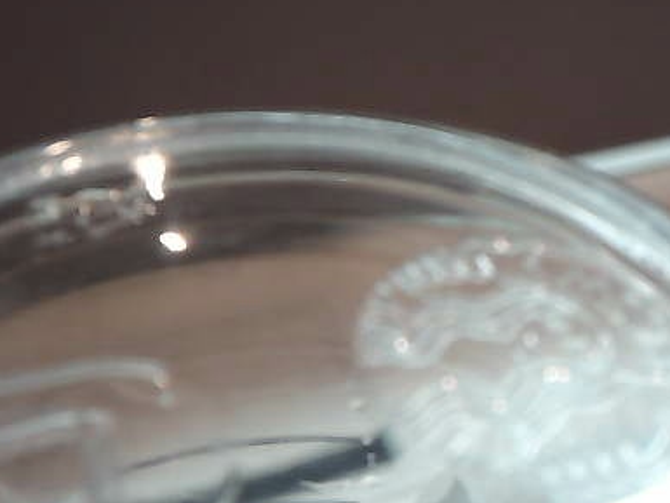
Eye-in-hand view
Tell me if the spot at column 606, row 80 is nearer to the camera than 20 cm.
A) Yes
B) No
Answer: B
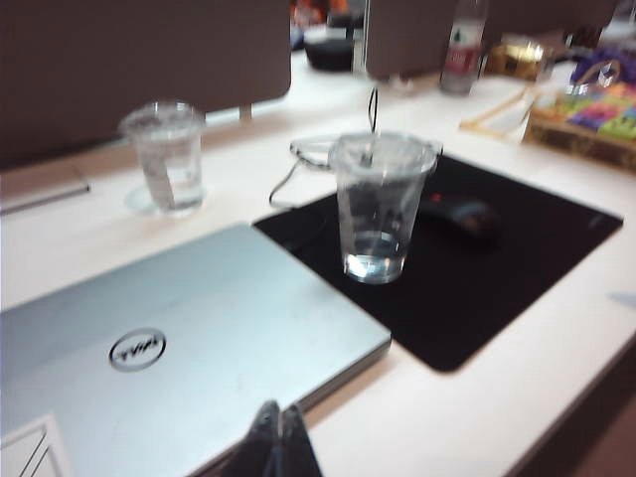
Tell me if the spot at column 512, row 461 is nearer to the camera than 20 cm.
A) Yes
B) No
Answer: B
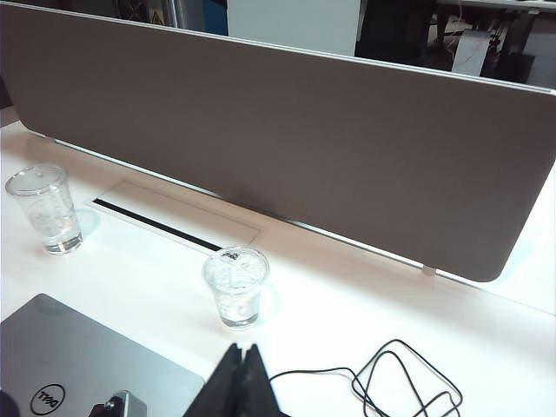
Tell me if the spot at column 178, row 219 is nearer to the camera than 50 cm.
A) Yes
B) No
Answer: B
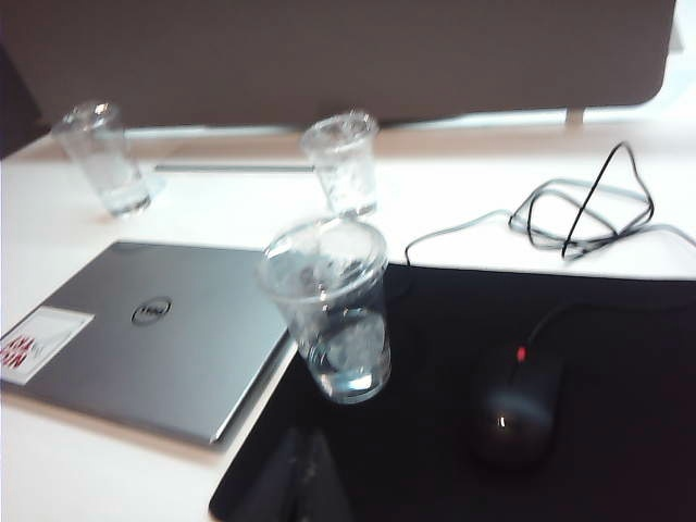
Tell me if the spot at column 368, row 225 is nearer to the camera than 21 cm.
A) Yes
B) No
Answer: B
